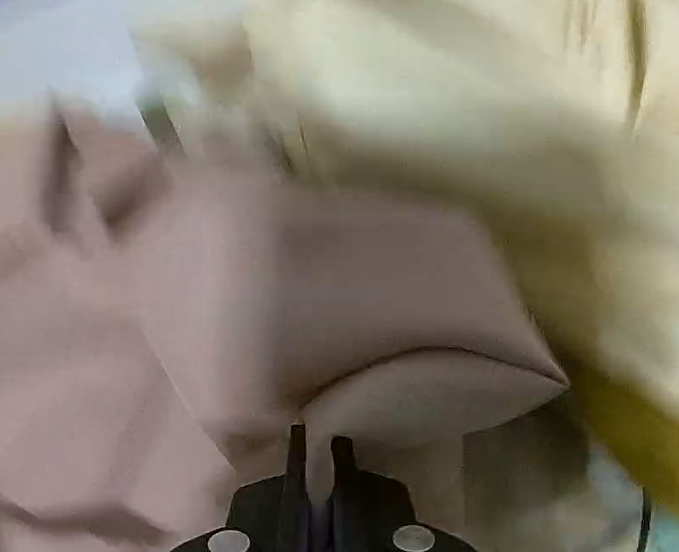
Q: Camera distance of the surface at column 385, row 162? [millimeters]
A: 130
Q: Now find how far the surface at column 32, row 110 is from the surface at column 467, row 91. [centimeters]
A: 32
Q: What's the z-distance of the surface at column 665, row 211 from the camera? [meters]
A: 0.10
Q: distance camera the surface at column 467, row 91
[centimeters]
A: 11
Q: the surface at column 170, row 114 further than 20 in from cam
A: no
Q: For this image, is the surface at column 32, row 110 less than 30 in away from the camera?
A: yes
